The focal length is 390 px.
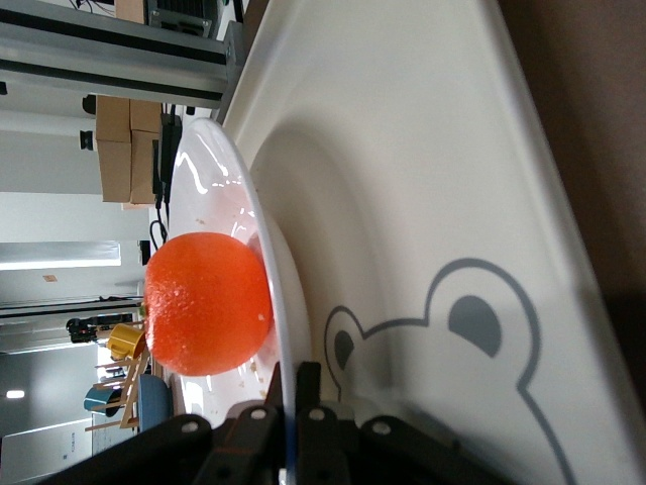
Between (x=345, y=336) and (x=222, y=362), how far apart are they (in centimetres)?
6.7

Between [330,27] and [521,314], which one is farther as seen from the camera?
[330,27]

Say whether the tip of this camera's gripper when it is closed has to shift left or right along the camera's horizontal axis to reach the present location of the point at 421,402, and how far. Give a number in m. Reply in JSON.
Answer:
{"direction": "right", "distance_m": 0.040}

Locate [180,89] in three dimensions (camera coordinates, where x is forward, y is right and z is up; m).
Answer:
(0.305, -0.114, 0.122)

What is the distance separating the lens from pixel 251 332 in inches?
7.36

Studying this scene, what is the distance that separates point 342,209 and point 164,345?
0.339 ft

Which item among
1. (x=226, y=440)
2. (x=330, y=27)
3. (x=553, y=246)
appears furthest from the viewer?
(x=330, y=27)

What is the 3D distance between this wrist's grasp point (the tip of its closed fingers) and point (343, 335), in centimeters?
2.9

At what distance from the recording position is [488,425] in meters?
0.097

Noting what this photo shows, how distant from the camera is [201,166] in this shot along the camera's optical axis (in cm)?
23.9

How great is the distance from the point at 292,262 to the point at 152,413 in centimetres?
75.2

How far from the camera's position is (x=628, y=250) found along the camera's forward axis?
71 mm

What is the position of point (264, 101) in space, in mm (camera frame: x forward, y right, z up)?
(236, -37, 86)

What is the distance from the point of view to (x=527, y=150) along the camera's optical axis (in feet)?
0.276

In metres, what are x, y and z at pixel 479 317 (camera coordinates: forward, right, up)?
(0.099, 0.039, -0.019)

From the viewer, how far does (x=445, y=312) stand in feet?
0.359

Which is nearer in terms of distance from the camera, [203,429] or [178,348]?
[203,429]

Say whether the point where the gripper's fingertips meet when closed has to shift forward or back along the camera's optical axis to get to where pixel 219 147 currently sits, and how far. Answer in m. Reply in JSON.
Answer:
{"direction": "forward", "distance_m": 0.032}

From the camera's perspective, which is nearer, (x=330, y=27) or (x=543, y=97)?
(x=543, y=97)

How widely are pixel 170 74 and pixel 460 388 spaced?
0.937 feet

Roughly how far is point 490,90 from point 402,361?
0.274 ft

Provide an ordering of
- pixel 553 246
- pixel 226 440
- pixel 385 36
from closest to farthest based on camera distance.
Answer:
pixel 553 246
pixel 226 440
pixel 385 36

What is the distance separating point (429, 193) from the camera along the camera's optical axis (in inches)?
4.51

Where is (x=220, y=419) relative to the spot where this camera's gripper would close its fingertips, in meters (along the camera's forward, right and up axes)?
(0.100, -0.061, -0.060)

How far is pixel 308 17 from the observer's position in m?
0.181

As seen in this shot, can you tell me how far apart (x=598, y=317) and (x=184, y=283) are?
155mm

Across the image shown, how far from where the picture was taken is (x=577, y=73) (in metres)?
0.079
